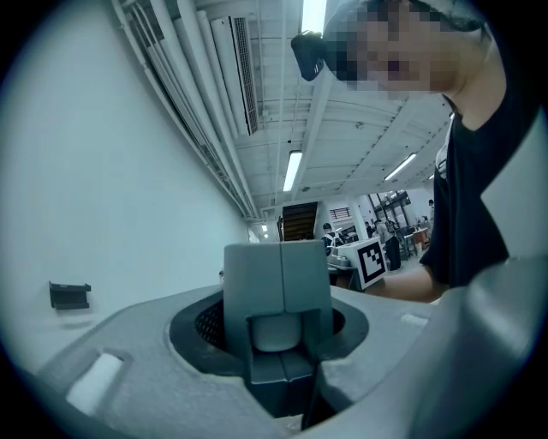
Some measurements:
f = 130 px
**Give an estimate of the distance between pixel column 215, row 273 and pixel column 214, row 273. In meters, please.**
around 0.03 m

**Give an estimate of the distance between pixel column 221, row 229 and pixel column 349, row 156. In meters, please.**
around 3.03 m

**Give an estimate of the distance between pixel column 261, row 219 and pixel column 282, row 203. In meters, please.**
around 0.85 m

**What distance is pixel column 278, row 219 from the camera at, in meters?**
around 4.05 m

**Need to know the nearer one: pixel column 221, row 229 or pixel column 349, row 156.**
pixel column 221, row 229

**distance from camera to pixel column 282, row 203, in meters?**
around 3.84 m

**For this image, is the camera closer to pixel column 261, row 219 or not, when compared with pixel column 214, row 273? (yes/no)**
no

